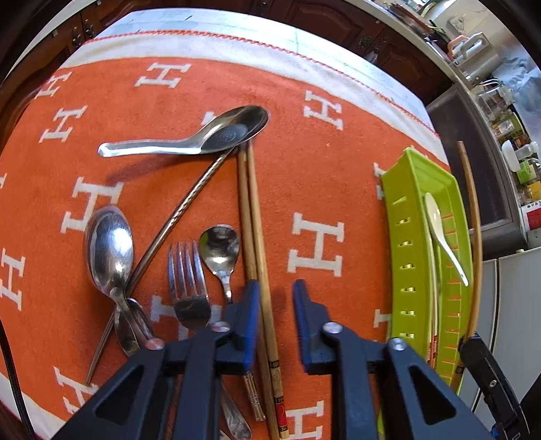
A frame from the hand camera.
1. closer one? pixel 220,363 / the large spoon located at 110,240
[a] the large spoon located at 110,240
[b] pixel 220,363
[b]
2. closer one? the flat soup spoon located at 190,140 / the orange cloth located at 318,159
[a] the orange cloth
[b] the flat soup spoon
[b]
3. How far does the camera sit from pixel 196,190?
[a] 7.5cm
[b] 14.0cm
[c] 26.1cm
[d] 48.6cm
[b]
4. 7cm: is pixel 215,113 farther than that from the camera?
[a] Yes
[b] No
[a]
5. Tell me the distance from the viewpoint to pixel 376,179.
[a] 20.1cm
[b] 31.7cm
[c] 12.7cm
[a]
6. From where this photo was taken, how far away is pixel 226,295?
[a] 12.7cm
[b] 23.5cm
[a]
